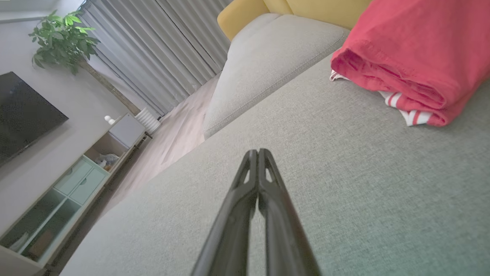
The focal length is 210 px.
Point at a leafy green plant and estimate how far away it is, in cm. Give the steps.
Location: (61, 39)
Endpoints: (38, 66), (80, 26)
Size in the image = sqrt((80 - 38)**2 + (66 - 26)**2) = 58 px
True size ~ 72.0 cm
Distance from the camera = focal length * true size / size in the image = 210 * 72.0 / 58 = 260.7 cm
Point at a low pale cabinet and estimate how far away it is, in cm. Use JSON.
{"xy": [67, 190], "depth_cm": 176.7}
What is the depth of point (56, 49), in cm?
246.7
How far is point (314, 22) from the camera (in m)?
0.743
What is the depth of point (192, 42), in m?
3.382
